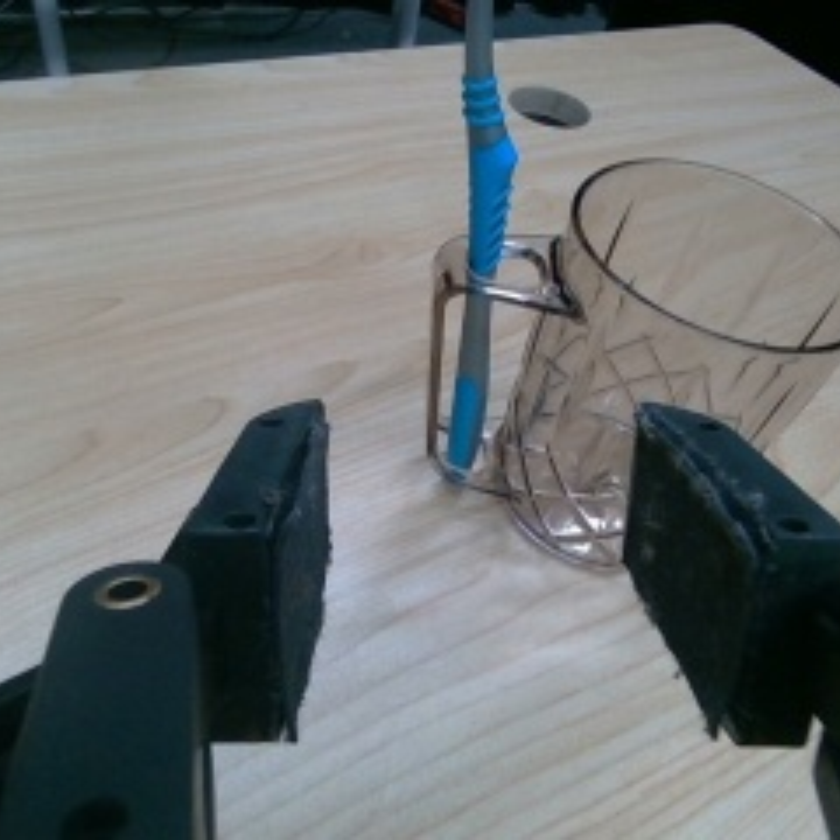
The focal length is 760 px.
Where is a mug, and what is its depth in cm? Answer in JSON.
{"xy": [701, 299], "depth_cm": 23.5}
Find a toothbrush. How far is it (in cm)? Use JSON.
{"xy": [491, 148], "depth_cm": 16.8}
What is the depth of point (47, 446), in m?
0.236
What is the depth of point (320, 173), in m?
0.362
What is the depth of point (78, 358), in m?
0.262
